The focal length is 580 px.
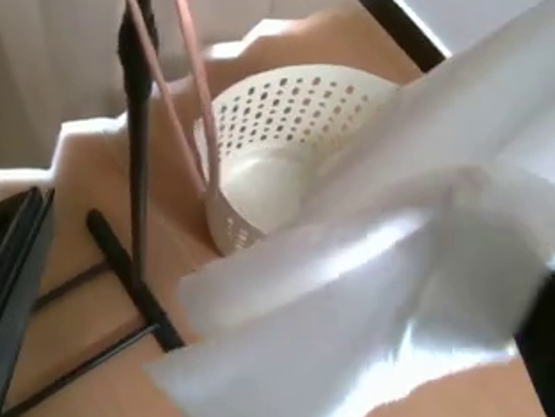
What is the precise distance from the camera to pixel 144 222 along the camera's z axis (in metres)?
0.874

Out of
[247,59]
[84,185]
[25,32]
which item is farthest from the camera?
[247,59]

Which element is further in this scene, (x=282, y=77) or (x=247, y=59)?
(x=247, y=59)

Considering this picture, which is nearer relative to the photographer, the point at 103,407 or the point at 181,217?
the point at 103,407

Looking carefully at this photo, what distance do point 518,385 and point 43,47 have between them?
1232 mm

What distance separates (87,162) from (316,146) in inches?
21.06

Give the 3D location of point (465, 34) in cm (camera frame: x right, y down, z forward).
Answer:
(46.2, -43.2, 151.4)

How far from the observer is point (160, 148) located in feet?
4.548

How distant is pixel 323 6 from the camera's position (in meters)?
1.646

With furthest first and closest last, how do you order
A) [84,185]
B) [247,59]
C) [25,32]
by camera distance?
[247,59]
[84,185]
[25,32]

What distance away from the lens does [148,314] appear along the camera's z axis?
1.206 metres

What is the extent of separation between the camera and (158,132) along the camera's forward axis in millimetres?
1399

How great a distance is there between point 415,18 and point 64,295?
113.6cm

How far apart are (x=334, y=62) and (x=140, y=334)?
891mm

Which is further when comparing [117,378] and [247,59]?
[247,59]

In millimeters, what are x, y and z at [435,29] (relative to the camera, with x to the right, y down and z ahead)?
(406, -466, 1580)

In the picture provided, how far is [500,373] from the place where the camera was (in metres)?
1.330

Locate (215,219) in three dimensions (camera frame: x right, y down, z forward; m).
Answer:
(-0.130, 0.022, 1.190)

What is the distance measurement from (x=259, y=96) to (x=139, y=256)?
419mm

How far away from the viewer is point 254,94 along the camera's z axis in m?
1.176

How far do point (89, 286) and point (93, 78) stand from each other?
1.464ft

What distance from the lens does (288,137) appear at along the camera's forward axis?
137.5 cm

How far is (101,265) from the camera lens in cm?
122.4
